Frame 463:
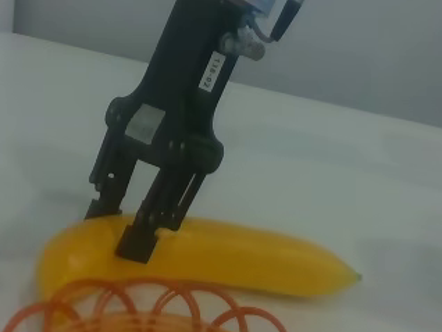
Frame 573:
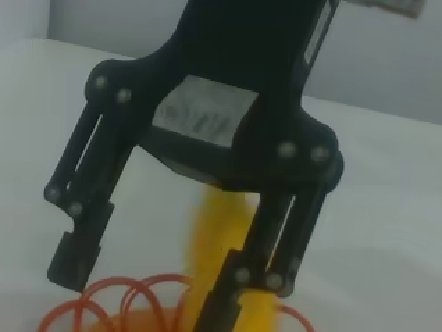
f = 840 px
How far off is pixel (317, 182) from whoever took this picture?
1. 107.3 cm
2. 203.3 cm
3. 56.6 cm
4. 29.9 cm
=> 4
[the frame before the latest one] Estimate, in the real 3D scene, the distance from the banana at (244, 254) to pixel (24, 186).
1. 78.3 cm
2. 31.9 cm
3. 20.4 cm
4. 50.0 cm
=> 3
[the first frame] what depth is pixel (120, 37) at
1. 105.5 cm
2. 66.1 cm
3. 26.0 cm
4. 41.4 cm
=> 1
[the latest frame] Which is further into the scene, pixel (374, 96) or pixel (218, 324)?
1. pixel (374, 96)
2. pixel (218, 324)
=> 1
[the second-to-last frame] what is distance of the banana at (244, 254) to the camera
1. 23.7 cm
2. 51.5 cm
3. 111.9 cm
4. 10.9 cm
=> 2
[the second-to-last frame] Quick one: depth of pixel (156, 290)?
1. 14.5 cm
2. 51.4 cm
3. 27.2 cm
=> 2
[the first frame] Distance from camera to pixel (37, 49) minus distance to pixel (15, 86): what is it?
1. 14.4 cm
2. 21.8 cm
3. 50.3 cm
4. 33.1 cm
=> 1
